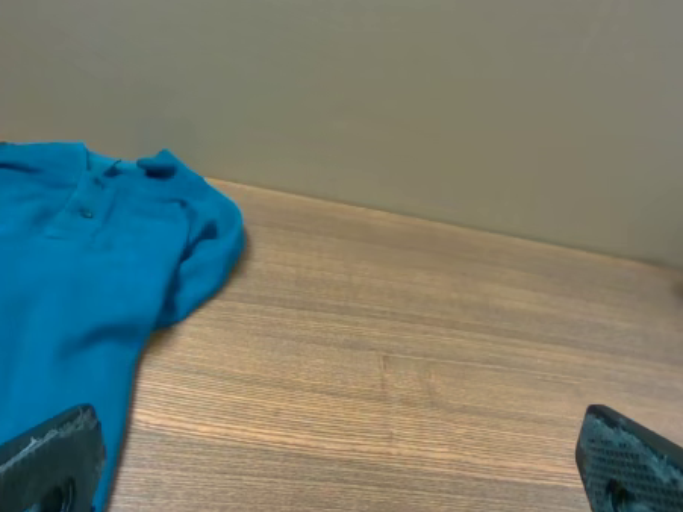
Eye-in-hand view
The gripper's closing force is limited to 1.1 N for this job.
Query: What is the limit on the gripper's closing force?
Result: 1.1 N
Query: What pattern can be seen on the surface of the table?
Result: The table has a streaky wood-grain pattern.
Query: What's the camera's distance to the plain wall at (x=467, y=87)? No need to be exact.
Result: 546 mm
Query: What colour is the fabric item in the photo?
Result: The fabric item is blue.
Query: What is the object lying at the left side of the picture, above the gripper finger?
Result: It is a piece of clothing that looks like a shirt with a collar.
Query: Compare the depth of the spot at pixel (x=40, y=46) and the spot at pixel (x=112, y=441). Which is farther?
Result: the spot at pixel (x=40, y=46)
